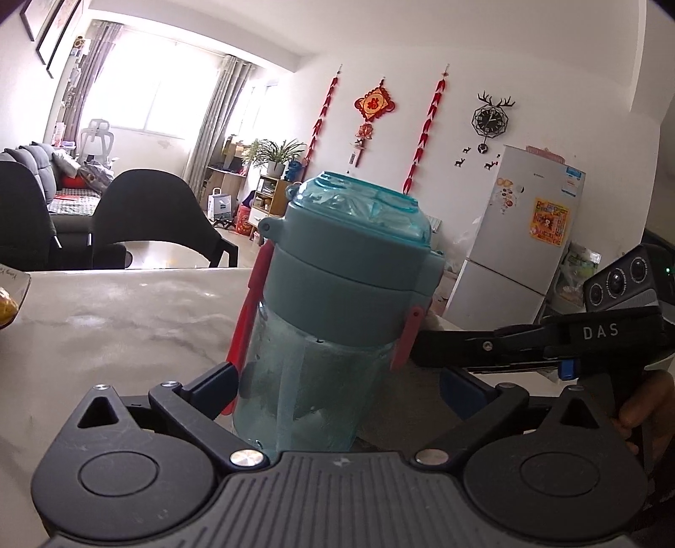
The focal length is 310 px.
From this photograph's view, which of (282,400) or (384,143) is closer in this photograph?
(282,400)

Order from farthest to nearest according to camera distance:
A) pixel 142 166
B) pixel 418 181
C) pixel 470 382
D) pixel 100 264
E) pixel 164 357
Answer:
1. pixel 142 166
2. pixel 418 181
3. pixel 100 264
4. pixel 164 357
5. pixel 470 382

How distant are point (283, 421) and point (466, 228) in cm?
239.5

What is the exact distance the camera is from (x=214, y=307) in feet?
1.267

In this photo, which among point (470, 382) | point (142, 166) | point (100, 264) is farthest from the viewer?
point (142, 166)

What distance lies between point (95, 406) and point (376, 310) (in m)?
0.100

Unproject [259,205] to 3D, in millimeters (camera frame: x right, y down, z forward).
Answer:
(-939, -943, 3343)

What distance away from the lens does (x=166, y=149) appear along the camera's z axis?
3.530 meters

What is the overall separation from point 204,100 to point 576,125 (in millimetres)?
4368

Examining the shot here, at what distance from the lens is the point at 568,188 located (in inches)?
53.83

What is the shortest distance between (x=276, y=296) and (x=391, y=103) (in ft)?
9.966

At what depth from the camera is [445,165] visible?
232.1cm

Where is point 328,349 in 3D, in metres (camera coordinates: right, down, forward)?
(-0.006, 0.022, 0.115)

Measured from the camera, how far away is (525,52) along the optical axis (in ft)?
5.569

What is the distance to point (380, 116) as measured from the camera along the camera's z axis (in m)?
2.642

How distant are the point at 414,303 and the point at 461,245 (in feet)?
7.706

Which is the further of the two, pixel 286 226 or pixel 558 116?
pixel 558 116

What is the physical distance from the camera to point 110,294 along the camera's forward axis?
12.27 inches

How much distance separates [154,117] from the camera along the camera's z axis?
316.6cm

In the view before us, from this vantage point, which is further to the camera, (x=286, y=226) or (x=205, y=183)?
(x=205, y=183)

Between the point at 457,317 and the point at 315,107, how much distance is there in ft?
9.015

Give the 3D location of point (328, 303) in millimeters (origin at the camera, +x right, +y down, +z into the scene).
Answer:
(-5, 5, 110)

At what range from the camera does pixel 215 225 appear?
145.57 inches
